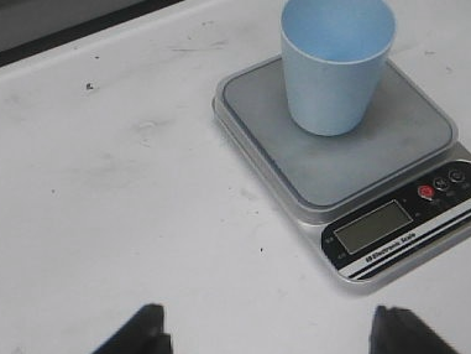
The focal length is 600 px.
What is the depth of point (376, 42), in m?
0.405
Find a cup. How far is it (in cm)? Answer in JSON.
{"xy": [336, 26], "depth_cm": 42.2}
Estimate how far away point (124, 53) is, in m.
0.537
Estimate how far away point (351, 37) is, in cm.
42.3
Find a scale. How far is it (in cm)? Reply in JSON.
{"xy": [383, 194], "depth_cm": 43.0}
